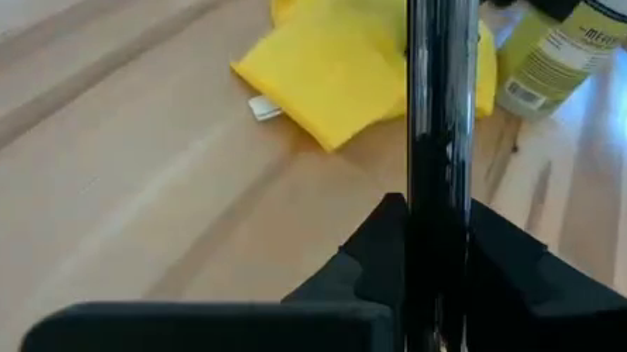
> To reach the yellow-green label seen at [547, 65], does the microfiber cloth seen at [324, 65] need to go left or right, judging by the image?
right
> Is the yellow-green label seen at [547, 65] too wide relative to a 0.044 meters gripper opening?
yes
